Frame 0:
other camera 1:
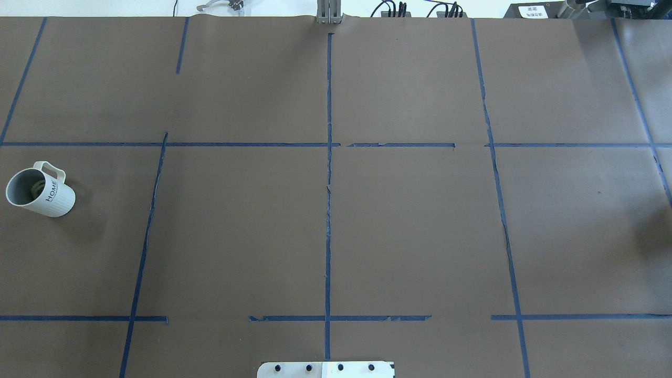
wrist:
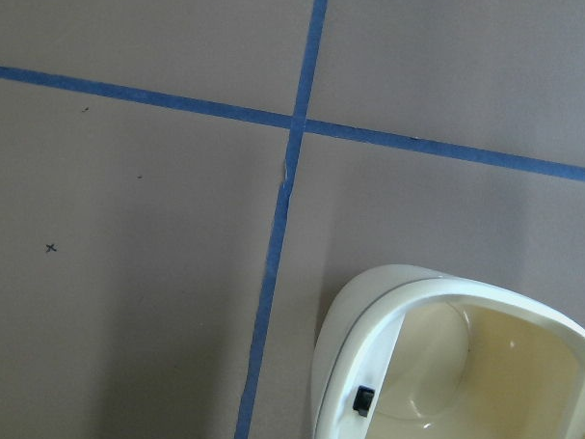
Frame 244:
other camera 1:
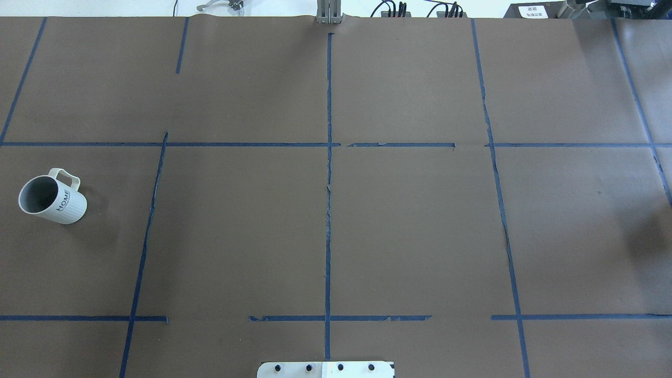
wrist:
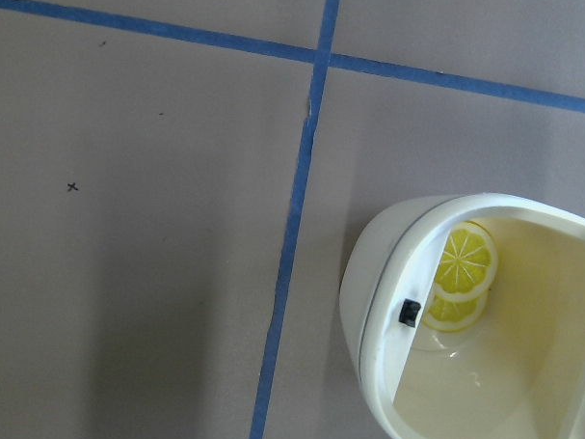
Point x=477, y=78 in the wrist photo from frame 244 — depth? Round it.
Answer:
The estimated depth of point x=477, y=78 in the wrist photo from frame 244 from the camera is 34 cm.
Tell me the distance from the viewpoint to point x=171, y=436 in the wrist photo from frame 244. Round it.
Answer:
The picture puts point x=171, y=436 in the wrist photo from frame 244 at a depth of 35 cm.
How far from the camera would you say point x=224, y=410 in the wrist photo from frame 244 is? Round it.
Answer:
From where the picture was taken, point x=224, y=410 in the wrist photo from frame 244 is about 35 cm away.
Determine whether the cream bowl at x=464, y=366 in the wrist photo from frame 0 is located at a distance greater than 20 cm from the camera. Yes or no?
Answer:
Yes.
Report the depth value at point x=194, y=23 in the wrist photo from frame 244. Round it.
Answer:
Point x=194, y=23 in the wrist photo from frame 244 appears at a camera distance of 33 cm.
